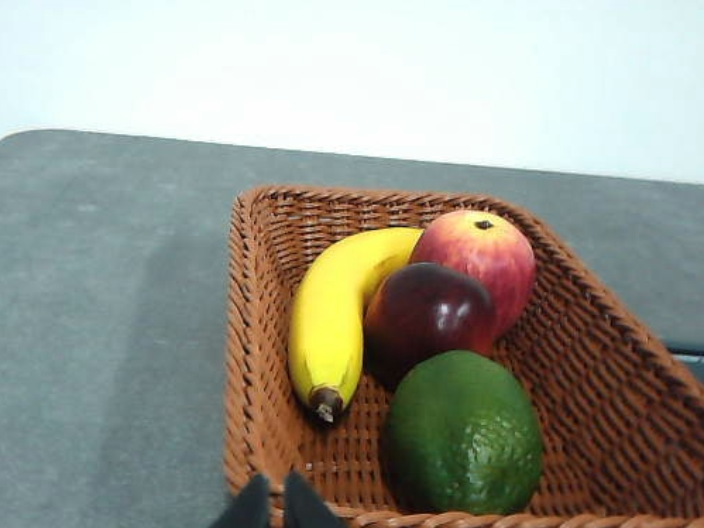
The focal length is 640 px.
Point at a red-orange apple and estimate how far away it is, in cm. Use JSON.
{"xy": [476, 252], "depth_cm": 33.7}
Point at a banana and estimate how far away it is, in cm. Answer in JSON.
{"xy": [333, 314], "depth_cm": 31.2}
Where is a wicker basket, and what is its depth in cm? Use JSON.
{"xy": [264, 422], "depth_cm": 23.4}
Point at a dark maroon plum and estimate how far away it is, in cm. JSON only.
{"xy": [431, 314], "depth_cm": 29.7}
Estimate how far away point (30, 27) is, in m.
0.64
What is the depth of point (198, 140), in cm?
71.0
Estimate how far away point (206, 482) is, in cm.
28.2
